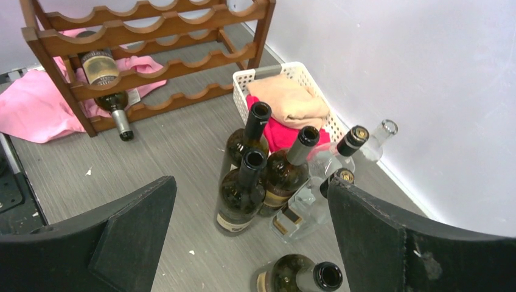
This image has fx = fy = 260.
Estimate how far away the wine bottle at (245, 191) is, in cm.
39.6
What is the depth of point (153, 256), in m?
0.118
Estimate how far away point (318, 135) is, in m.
0.352
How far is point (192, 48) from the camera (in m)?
0.793
